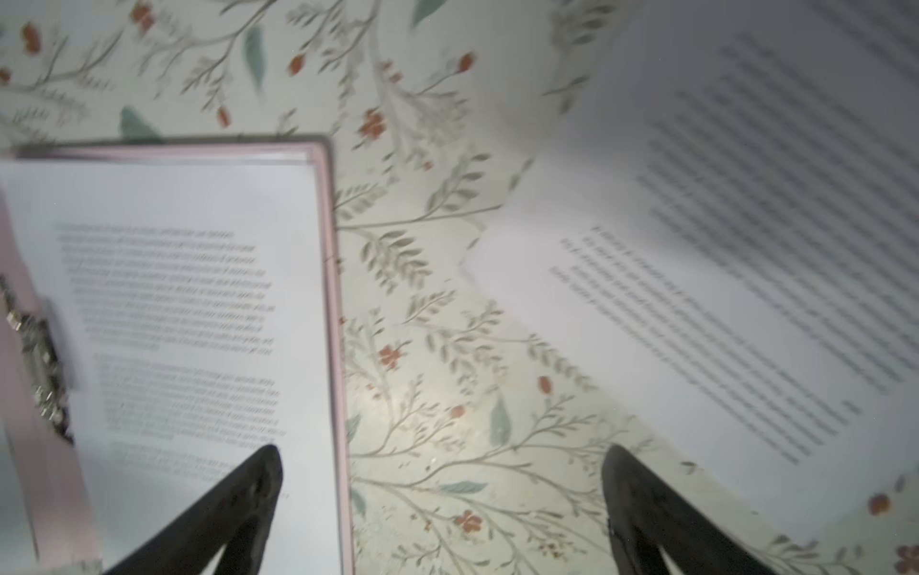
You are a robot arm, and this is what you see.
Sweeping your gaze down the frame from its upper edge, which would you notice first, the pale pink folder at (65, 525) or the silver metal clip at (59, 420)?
the silver metal clip
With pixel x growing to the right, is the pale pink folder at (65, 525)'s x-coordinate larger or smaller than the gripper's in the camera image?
smaller
